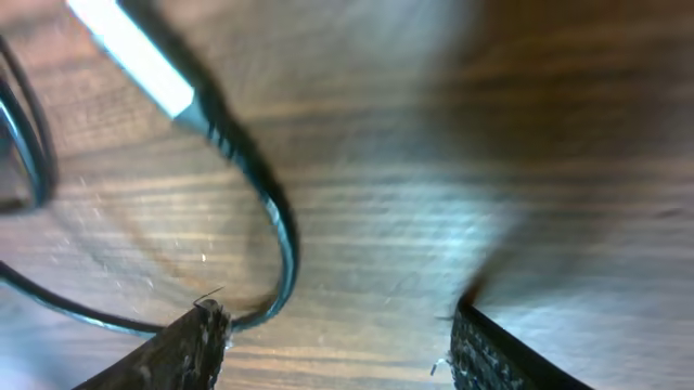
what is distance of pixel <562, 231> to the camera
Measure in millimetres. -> ~74 millimetres
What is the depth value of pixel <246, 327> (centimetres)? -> ~14.0 centimetres
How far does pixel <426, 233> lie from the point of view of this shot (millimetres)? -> ~85 millimetres
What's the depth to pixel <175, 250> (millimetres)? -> ~124 millimetres
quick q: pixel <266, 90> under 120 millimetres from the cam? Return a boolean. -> true
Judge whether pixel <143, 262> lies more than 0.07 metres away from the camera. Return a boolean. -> true
